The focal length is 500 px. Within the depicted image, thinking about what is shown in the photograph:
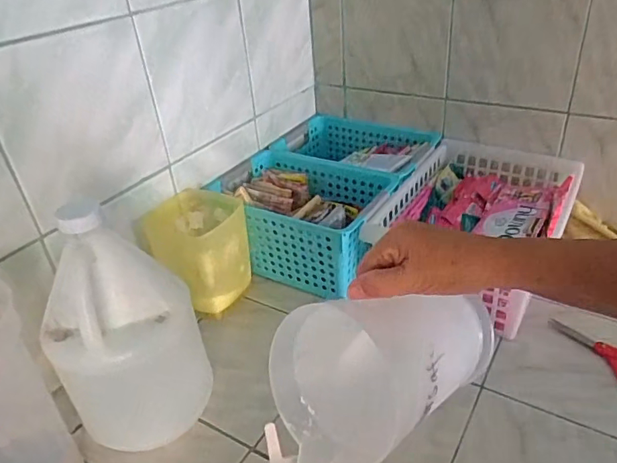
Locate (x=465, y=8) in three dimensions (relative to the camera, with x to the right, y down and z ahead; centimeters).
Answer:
(24.6, -35.0, 76.5)

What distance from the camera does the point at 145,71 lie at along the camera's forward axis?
0.647 meters

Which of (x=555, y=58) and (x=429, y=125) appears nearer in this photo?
(x=555, y=58)

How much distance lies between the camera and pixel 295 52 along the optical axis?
0.923m

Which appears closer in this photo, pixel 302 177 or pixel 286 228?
pixel 286 228

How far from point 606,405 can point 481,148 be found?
1.521ft

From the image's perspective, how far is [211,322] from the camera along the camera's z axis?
0.730 m

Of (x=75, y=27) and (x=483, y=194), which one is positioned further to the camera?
(x=483, y=194)

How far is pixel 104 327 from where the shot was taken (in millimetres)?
481

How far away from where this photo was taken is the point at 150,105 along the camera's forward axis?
66.5cm

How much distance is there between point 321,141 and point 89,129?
50.6 centimetres

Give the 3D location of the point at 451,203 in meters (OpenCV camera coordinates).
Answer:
(0.241, -0.047, 0.819)

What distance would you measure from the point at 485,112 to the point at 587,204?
232mm

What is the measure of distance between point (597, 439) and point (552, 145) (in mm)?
471

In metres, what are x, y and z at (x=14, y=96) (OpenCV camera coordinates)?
(-0.297, -0.136, 0.519)

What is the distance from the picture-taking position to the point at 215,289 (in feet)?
2.336

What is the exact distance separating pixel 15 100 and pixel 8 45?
53 mm

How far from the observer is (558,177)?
0.802m

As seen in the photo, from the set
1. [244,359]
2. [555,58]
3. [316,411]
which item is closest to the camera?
[316,411]

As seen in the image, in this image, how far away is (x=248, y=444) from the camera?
1.864ft

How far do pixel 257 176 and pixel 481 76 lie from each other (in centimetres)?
42.2

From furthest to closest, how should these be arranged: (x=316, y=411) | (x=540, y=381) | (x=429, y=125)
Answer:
(x=429, y=125)
(x=540, y=381)
(x=316, y=411)

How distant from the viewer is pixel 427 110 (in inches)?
34.95
